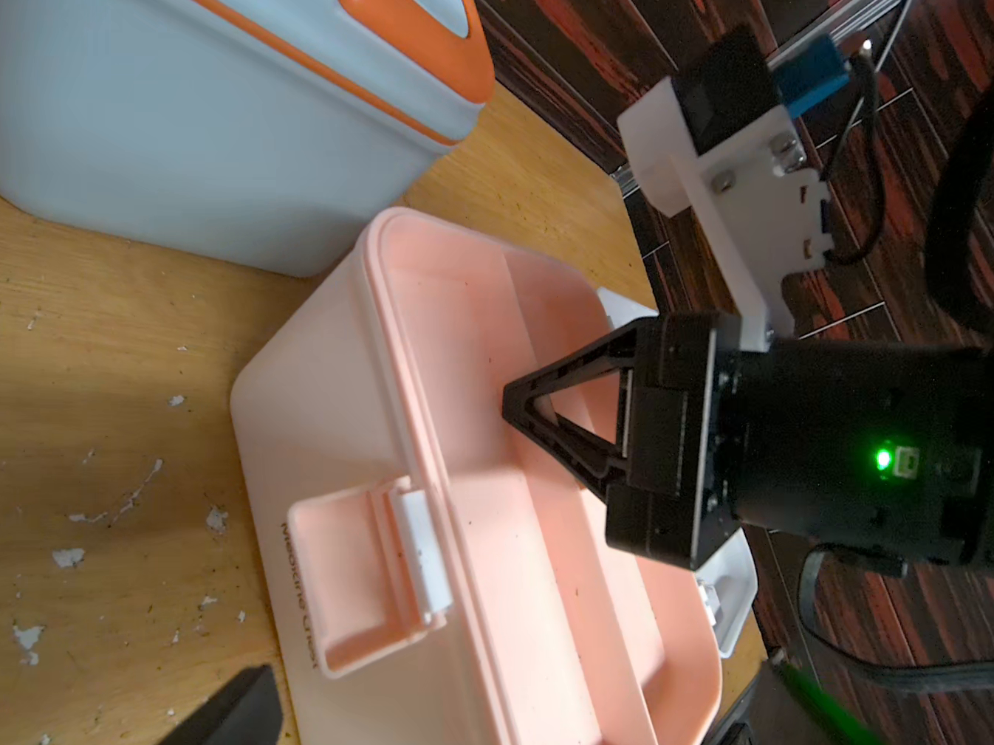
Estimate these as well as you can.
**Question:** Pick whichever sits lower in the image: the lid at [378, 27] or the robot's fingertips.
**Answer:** the robot's fingertips

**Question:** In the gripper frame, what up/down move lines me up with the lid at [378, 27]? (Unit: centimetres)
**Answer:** 12.1 cm up

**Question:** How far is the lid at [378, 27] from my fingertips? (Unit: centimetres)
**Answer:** 19.3 cm

